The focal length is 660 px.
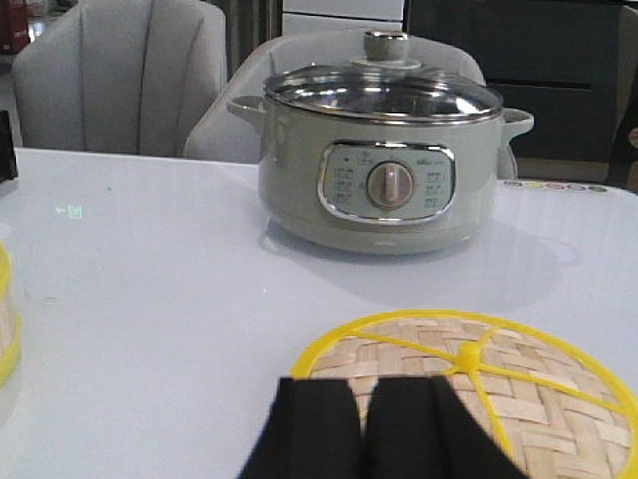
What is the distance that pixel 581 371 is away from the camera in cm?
42.1

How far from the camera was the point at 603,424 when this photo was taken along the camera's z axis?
370mm

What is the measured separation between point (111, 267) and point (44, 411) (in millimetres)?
199

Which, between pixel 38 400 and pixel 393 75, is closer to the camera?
pixel 38 400

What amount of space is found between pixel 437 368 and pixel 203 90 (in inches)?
43.53

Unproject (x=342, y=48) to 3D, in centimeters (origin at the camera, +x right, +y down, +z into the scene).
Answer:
(3.7, -29.7, 102.8)

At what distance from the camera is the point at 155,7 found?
4.934 feet

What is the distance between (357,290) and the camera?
0.57 metres

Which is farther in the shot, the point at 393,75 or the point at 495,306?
the point at 393,75

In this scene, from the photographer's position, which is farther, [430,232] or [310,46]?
[310,46]

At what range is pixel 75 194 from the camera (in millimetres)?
750

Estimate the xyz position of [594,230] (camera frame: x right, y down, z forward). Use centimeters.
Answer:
(31.0, -1.1, 72.5)

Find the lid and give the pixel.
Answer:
[479, 404]

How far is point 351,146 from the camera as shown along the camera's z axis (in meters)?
0.56

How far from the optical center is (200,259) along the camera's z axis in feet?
2.00

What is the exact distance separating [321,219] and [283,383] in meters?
0.48

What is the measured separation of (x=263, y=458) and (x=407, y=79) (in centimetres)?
58.1

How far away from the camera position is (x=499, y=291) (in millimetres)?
574
